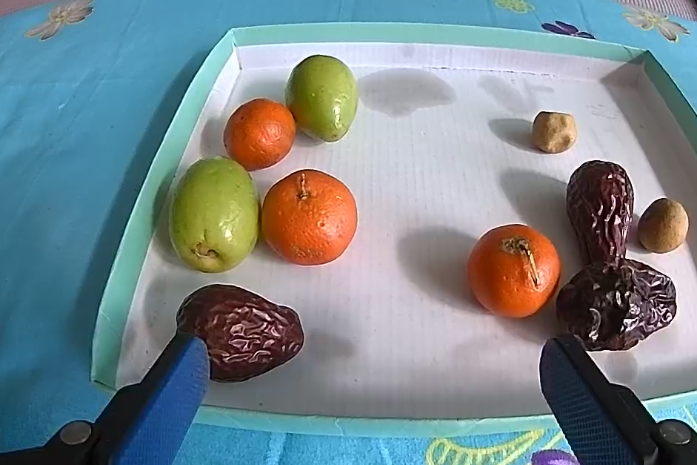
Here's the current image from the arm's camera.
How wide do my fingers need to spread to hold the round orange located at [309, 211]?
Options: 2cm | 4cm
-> 4cm
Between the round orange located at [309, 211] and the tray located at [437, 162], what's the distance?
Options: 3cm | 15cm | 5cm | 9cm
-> 9cm
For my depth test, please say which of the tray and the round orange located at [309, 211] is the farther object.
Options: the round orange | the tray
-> the tray
